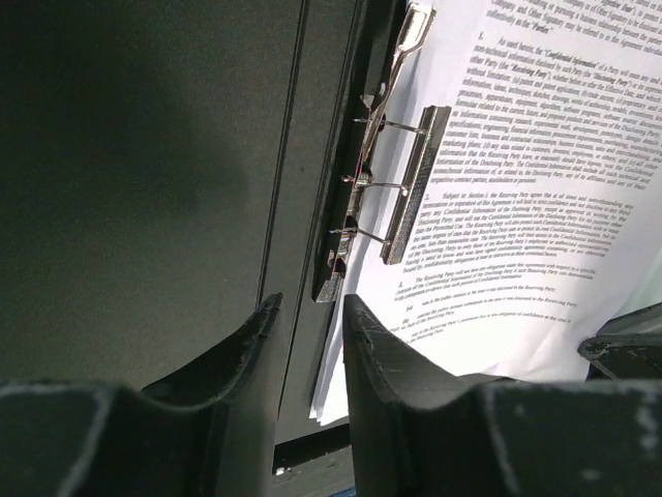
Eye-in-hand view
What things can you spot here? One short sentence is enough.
I can see a dark binder with a metal fastener, printed white pages and a pair of black gripper fingers.
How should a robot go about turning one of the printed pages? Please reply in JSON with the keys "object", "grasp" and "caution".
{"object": "printed white page", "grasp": "lift a loose edge or corner away from the spine and pinch it lightly", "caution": "move slowly and avoid pulling against the metal fastener, since the paper could crease or tear"}
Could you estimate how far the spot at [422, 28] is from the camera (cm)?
16 cm.
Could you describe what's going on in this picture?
An open dark binder or folder holds a stack of printed white pages on its right side, with a metal fastening mechanism along the spine. The left side is a plain dark cover. Two black gripper fingers reach in from the bottom edge, close to the papers.
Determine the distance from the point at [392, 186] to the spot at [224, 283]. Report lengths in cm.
8 cm.
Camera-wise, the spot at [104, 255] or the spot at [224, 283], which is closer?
The spot at [104, 255].
